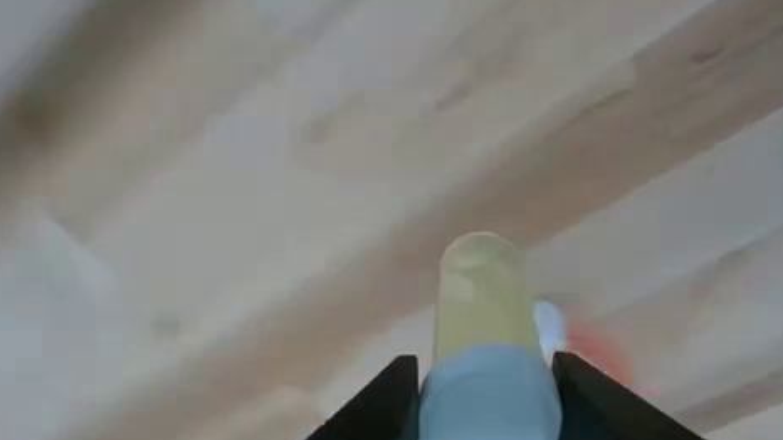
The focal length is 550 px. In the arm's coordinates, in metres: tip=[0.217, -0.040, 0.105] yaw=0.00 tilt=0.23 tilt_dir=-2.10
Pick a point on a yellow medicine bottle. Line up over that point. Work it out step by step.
Yellow medicine bottle: pixel (478, 301)
Where the gripper would land: (475, 380)
Error right in the picture: about -0.001 m
Error up in the picture: about 0.016 m
Picture right, in the arm's axes = (cos(yaw), sin(yaw)) = (cos(0.00), sin(0.00)) = (1.000, 0.000)
Picture up, in the arm's axes = (-sin(yaw), cos(yaw)) = (0.000, 1.000)
Move = error right * picture right + error up * picture up = -0.001 * (1.000, 0.000) + 0.016 * (0.000, 1.000) = (-0.001, 0.016) m
New position = tip + move = (0.217, -0.040) + (-0.001, 0.016) = (0.216, -0.024) m
Length of the move = sqrt((-0.001)^2 + 0.016^2) = 0.016 m
Lined up before the move (within 0.02 m)? 0.016 < 0.02, so yes
